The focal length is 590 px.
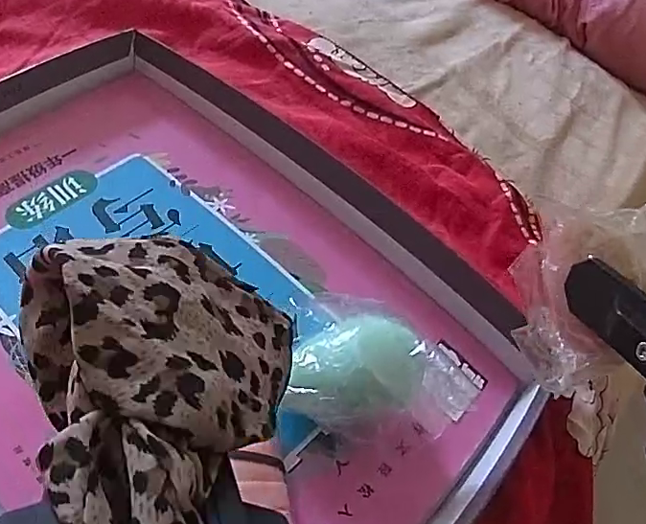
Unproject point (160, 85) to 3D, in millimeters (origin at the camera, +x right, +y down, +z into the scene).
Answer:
(-93, -108, 336)

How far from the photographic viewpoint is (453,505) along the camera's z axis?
0.719 feet

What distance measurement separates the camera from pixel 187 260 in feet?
0.386

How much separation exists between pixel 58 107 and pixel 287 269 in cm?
16.1

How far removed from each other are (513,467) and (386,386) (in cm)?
9.0

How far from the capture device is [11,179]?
26.5cm

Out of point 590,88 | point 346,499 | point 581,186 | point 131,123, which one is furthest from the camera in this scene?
point 590,88

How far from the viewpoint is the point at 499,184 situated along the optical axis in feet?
1.146

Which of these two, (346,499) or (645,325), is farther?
(346,499)

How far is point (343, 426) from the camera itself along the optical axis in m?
0.214

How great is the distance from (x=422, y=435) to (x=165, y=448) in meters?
0.176

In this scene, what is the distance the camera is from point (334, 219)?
30.7 centimetres

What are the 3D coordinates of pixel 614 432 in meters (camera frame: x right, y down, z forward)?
(0.203, 0.104, 0.349)

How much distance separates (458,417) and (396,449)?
3.7 centimetres

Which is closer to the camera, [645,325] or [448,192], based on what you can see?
[645,325]

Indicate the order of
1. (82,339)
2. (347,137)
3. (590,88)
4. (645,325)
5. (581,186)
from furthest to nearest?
1. (590,88)
2. (581,186)
3. (347,137)
4. (645,325)
5. (82,339)

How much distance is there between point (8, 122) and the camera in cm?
28.3

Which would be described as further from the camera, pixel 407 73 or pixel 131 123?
pixel 407 73

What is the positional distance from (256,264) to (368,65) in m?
0.214

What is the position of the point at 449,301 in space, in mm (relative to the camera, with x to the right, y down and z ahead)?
(63, 18, 287)

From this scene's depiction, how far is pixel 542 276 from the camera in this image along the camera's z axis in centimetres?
18.6

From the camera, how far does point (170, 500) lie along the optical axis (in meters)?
0.085
